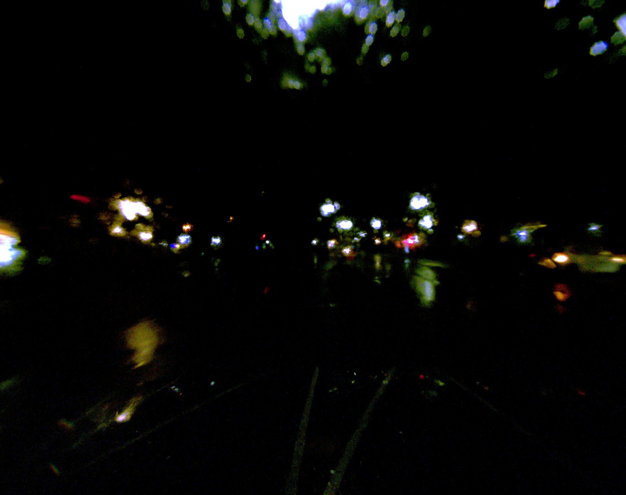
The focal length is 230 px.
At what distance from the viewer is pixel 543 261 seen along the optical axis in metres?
10.5

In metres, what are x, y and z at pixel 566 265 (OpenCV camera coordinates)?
(11.54, 0.85, 10.14)

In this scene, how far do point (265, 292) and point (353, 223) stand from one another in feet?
30.7

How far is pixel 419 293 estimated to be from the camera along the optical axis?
7.61 metres

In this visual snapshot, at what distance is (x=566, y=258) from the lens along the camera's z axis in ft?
32.8

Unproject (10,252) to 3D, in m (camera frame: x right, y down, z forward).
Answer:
(-9.63, 0.18, 7.47)

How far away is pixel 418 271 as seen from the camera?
13.4 meters

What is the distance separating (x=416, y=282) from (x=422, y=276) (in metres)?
2.06

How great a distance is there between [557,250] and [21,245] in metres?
20.8

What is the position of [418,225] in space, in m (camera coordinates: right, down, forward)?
(30.45, -6.33, 65.51)

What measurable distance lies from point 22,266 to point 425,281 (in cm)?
1460

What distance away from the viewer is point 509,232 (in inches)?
1957

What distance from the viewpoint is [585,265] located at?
9966 mm

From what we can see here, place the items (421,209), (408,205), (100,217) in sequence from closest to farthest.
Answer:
(100,217)
(421,209)
(408,205)

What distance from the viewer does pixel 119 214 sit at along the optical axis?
48.8 ft

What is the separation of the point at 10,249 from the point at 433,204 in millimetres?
71285

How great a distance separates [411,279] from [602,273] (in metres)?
8.34

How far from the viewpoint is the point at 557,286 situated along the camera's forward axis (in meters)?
8.16

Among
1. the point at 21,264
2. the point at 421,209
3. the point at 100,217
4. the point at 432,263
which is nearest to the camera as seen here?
the point at 21,264

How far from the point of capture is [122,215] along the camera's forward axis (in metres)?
13.9

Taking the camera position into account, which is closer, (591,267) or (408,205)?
(591,267)

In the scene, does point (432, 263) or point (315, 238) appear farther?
point (315, 238)

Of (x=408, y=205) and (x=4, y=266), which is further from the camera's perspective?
(x=408, y=205)
